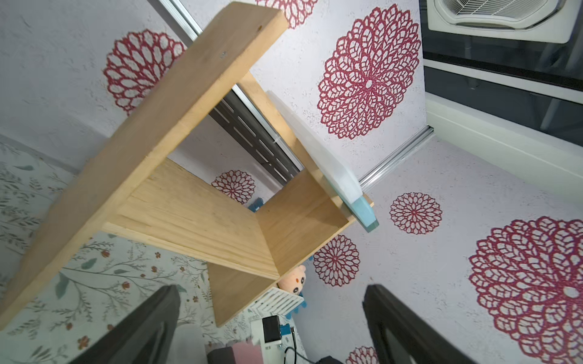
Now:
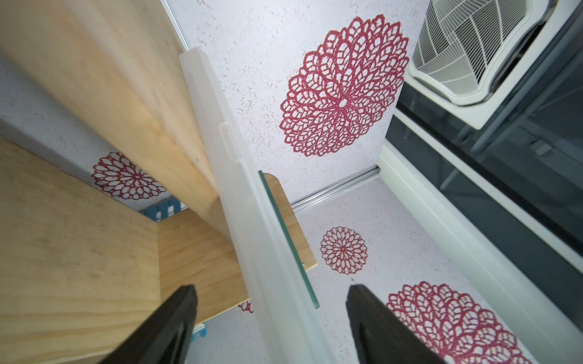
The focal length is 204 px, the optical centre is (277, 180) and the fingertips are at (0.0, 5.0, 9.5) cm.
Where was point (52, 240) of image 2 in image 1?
[216, 214]
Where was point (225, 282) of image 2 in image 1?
[311, 232]
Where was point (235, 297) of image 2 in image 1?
[320, 239]
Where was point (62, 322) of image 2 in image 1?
[233, 249]
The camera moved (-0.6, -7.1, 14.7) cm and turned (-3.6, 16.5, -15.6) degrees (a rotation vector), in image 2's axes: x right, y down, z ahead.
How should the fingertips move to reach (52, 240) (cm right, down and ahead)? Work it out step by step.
Match in image 1: (216, 214)
Lens distortion: small
Without the rotation = (216, 214) rotated by (3.6, -16.5, 15.6) degrees = (139, 176)
Parallax in x = 139 − 52 = 87 px
Pixels from centre = 139 − 277 = -138 px
Depth = (focal length × move right − pixels from centre × move ahead) / parallax = (204 × (-0.6) − (-138) × 14.7) / 87 = (-122.4 − (-2028.6)) / 87 = 1906.2 / 87 = 21.9 cm
Right of the camera ≈ -24.3 cm
Down from the camera ≈ 6.2 cm
From the fingertips = (right, down, depth) − fingertips = (-24.3, 6.2, 21.9) − (0.0, 5.0, 9.5) = (-24.3, 1.2, 12.4) cm
Would closing now pinch that exact spot? no
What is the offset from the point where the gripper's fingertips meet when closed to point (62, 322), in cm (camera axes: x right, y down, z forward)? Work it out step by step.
Match in image 1: (233, 249)
Lens distortion: small
Without the rotation = (233, 249) rotated by (3.6, -16.5, 15.6) degrees = (150, 218)
Parallax in y = 218 − 322 = -104 px
Pixels from centre = 218 − 180 = 38 px
Depth = (focal length × move down − pixels from centre × move ahead) / parallax = (204 × (-7.1) − 38 × 14.7) / (-104) = (-1448.4 − 558.6) / (-104) = -2007 / (-104) = 19.3 cm
Right of the camera ≈ -20.4 cm
Down from the camera ≈ 12.7 cm
From the fingertips = (right, down, depth) − fingertips = (-20.4, 12.7, 19.3) − (0.0, 5.0, 9.5) = (-20.4, 7.7, 9.8) cm
Would closing now pinch that exact spot? no
